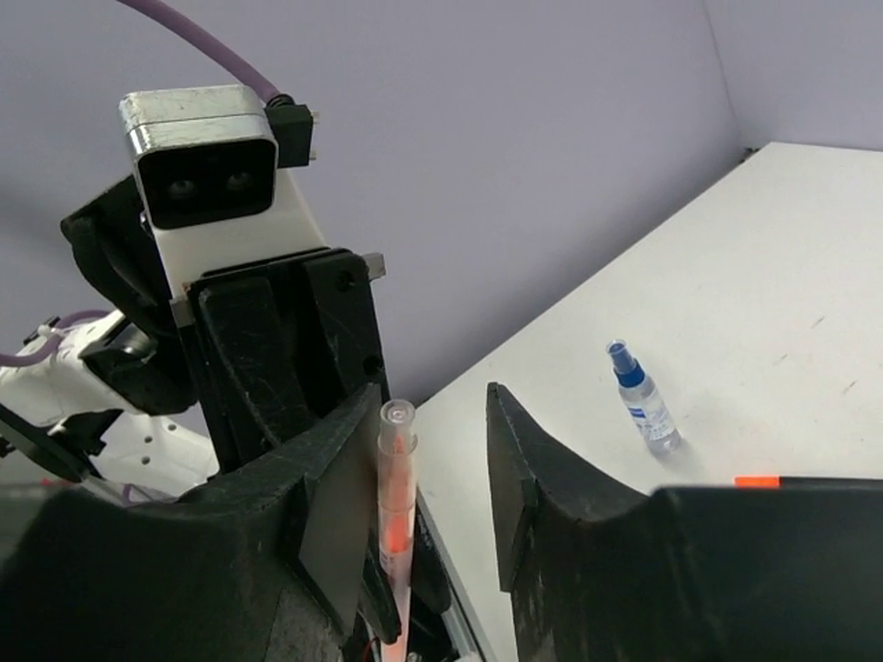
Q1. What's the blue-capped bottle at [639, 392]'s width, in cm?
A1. 3.0 cm

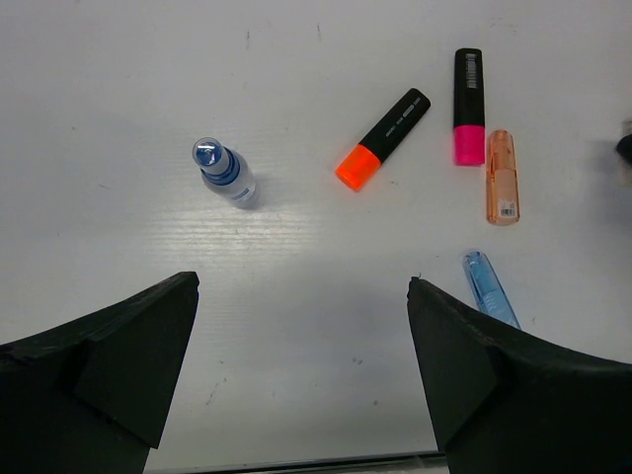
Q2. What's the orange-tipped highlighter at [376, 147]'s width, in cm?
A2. 2.5 cm

